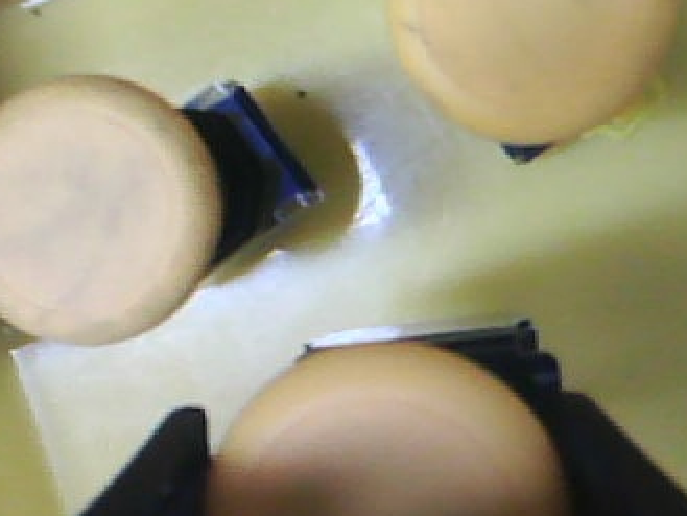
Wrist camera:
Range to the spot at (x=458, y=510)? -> Somewhere near 9.8 centimeters.
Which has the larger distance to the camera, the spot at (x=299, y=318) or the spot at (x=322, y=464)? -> The spot at (x=299, y=318), I'd say.
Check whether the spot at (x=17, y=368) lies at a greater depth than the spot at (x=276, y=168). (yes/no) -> Yes
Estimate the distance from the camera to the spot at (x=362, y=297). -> The camera is 21.7 centimeters from the spot at (x=362, y=297).
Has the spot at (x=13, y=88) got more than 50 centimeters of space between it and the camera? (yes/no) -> No
